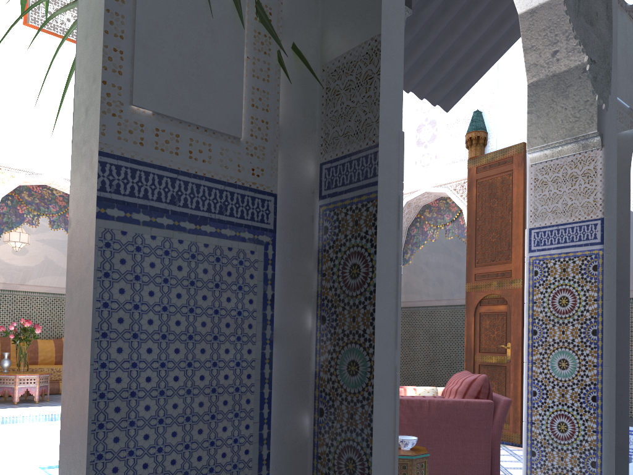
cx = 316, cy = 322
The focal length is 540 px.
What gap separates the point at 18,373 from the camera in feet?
19.1

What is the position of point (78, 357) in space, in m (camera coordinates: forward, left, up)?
(0.92, 0.40, -0.06)

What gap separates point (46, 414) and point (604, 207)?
5.08 meters

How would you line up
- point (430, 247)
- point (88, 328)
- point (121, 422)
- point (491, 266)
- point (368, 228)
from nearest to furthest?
point (88, 328) → point (121, 422) → point (368, 228) → point (491, 266) → point (430, 247)

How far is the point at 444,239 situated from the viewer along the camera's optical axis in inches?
313

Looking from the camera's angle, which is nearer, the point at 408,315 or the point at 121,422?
the point at 121,422

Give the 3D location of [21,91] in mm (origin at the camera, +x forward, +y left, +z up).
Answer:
(5117, 2783, 2190)

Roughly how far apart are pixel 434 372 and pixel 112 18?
740 cm

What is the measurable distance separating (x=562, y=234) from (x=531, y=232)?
12cm

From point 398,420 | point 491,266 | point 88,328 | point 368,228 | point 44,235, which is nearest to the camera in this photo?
point 88,328

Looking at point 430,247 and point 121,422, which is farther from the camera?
point 430,247

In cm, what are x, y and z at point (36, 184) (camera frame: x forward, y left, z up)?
(538, 279, 138)

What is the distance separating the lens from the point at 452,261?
7.83 metres

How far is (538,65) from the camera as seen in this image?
6.73ft

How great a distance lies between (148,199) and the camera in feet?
3.60

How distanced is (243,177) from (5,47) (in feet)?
16.9

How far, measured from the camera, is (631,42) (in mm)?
2800

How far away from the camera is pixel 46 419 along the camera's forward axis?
206 inches

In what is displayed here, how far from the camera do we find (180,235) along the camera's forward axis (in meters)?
1.14

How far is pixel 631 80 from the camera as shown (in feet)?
9.17

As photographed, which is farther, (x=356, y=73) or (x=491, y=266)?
(x=491, y=266)

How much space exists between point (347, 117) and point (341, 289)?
0.42 meters

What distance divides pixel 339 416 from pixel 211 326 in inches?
14.9
